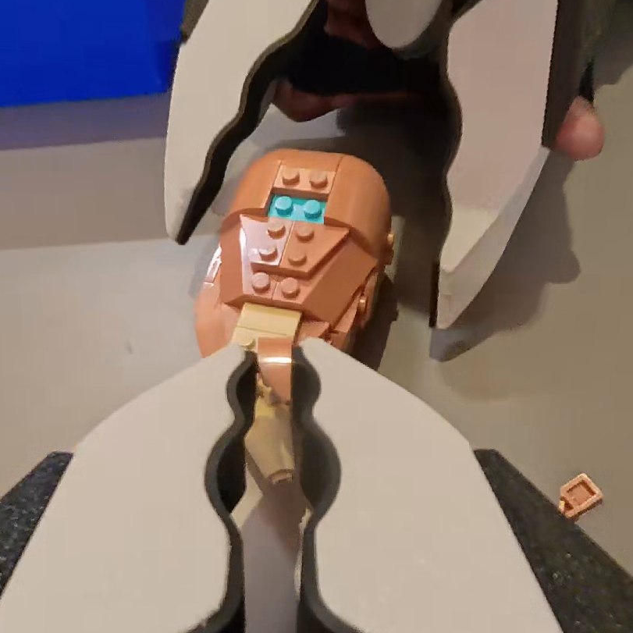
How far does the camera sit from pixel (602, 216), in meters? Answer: Relative to the camera, pixel (602, 216) sits at a depth of 0.238 meters.
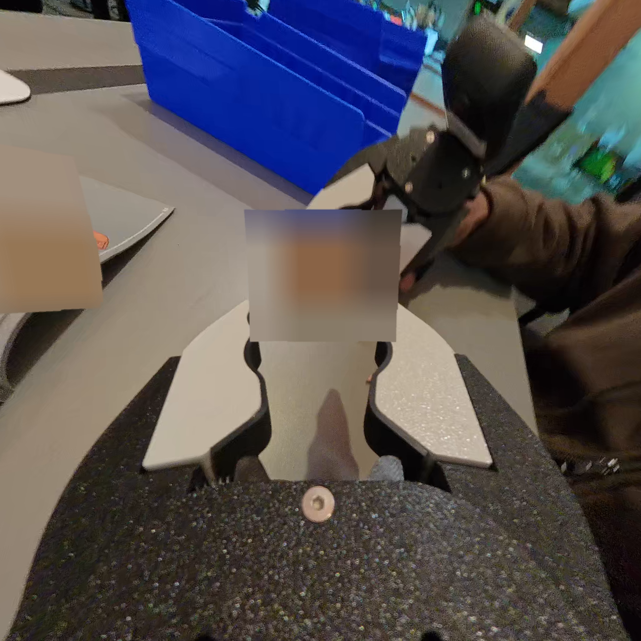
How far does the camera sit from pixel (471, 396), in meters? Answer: Relative to the camera, pixel (471, 396) sits at a depth of 0.075 meters.
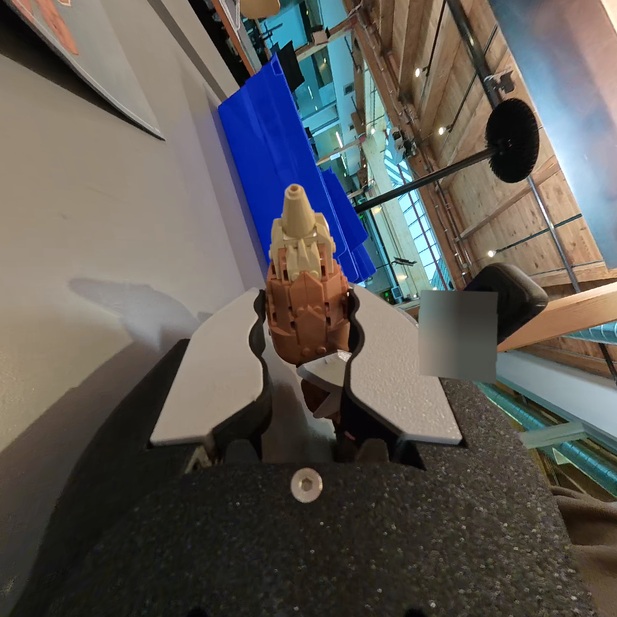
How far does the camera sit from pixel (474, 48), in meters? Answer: Relative to the camera, pixel (474, 48) sits at a depth of 2.992 meters.
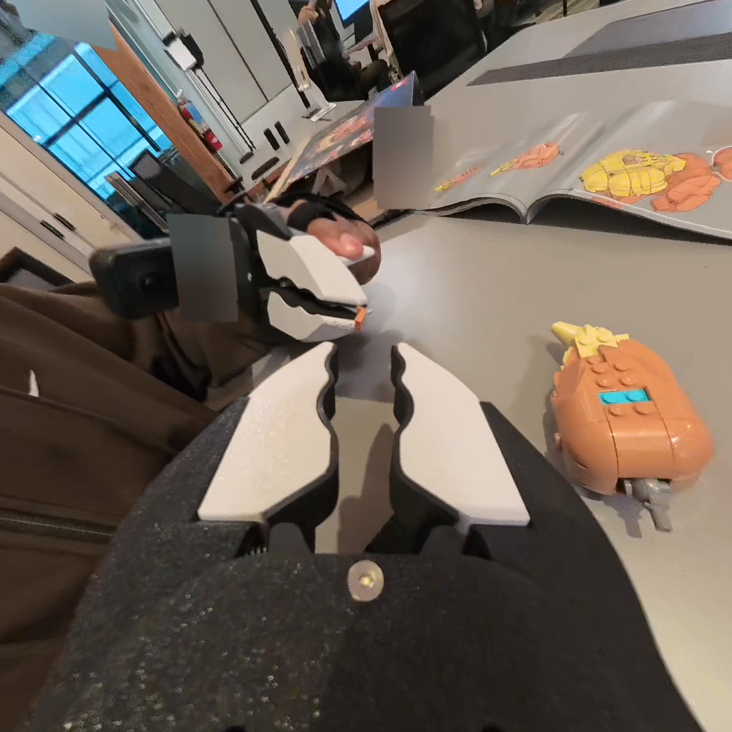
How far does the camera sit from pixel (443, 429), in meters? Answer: Relative to the camera, pixel (443, 429) sits at a depth of 0.085 meters.
